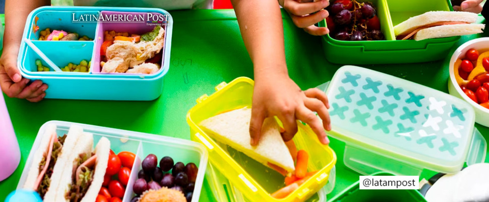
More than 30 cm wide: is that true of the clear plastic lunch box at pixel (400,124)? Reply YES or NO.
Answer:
NO
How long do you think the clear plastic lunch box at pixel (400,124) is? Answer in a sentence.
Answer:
End to end, the clear plastic lunch box at pixel (400,124) spans about 22 cm.
